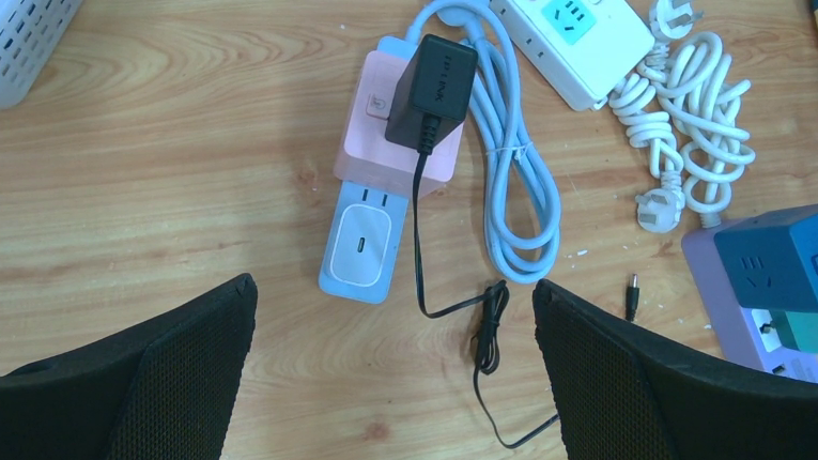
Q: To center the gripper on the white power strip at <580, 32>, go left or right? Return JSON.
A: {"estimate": "right"}
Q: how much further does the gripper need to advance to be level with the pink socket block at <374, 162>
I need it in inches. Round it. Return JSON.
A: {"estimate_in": 4}
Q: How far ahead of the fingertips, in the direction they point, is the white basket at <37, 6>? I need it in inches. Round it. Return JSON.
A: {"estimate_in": 6}
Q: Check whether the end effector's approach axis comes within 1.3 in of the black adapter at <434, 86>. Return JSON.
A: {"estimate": true}
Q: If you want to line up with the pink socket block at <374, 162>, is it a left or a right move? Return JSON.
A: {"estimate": "left"}
